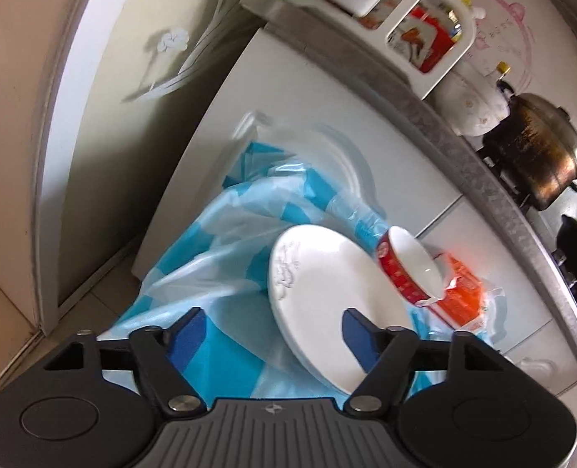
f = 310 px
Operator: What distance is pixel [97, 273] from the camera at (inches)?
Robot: 25.4 in
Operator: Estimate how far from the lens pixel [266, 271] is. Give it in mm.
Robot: 225 mm
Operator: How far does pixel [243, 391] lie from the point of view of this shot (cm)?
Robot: 15.9 cm
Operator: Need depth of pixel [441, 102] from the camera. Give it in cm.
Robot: 34.8 cm
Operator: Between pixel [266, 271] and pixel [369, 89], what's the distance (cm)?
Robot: 26.5 cm
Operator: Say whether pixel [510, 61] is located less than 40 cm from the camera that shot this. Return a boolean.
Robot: false
